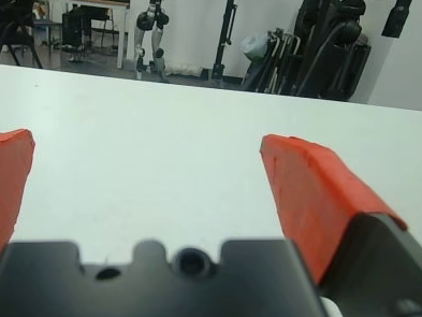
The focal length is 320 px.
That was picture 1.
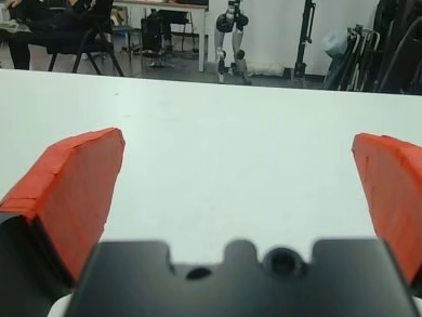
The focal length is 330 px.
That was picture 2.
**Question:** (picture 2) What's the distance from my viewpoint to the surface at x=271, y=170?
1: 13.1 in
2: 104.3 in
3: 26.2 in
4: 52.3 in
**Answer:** 1

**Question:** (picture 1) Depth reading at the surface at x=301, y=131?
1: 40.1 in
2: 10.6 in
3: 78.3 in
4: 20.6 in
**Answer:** 4

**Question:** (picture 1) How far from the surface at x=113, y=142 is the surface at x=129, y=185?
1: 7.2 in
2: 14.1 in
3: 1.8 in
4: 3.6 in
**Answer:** 4

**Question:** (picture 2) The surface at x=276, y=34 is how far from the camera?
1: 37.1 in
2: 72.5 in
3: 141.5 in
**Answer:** 3

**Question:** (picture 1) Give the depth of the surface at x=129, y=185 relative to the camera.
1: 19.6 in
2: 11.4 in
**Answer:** 2

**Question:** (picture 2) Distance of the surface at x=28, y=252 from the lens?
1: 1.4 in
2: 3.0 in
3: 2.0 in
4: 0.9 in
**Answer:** 2

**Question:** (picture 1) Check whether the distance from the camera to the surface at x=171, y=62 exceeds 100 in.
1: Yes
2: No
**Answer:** 1

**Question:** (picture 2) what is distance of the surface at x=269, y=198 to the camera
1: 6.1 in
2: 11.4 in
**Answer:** 2

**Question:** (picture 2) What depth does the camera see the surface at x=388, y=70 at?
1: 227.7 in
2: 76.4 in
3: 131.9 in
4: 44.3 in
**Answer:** 2

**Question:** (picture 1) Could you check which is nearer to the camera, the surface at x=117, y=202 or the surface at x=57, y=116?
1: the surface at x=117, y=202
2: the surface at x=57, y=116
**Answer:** 1

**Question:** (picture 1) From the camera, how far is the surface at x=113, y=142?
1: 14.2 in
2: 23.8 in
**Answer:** 1

